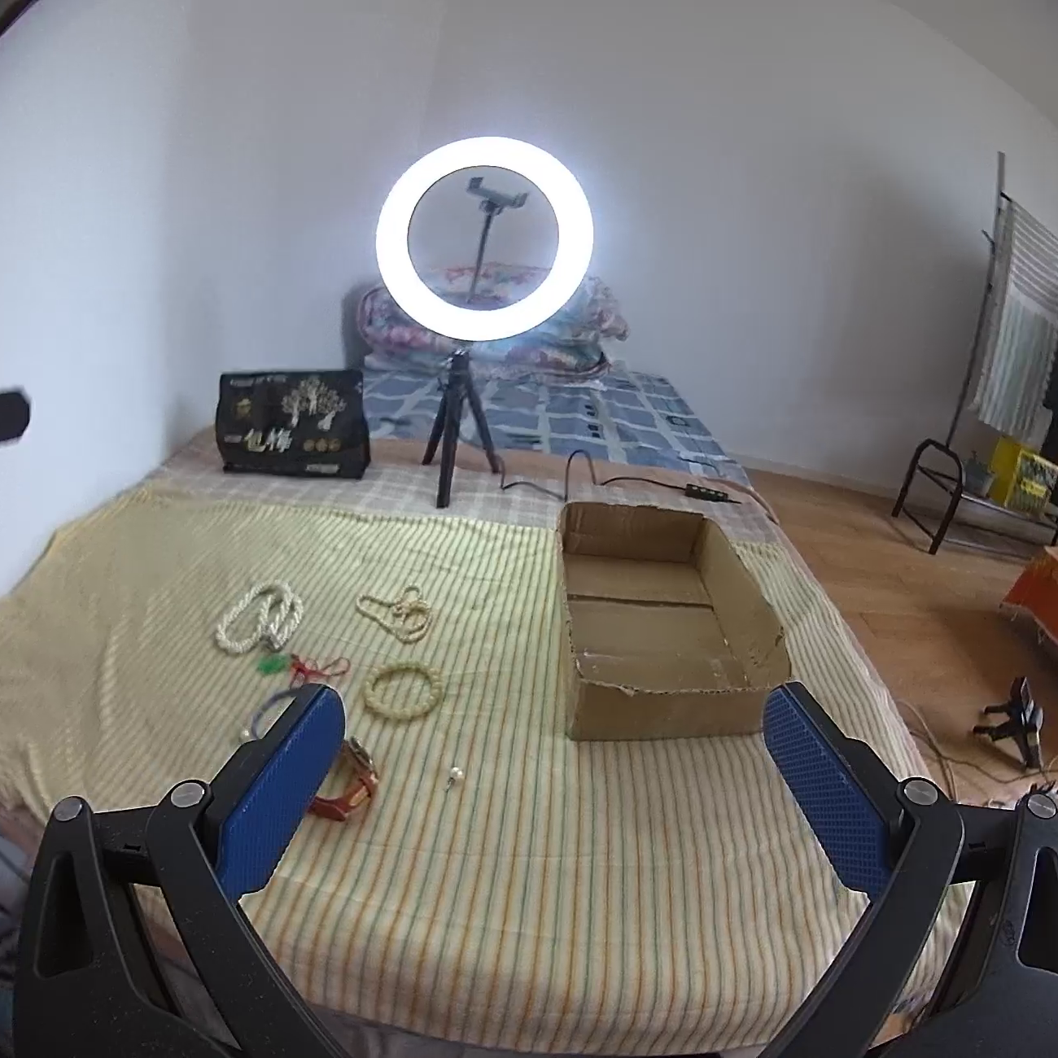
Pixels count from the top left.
What's the cardboard box seen at (675, 633)'s width?
[A] 7.3 inches
[B] 4.8 inches
[A] 7.3 inches
Please tell me the depth of the cardboard box seen at (675, 633) as seen from the camera.
[A] 3.8 inches
[B] 8.2 inches
[C] 17.5 inches
[D] 37.4 inches
[C] 17.5 inches
What depth does the camera see the tripod seen at (457, 391) at?
[A] 24.3 inches
[B] 16.6 inches
[A] 24.3 inches
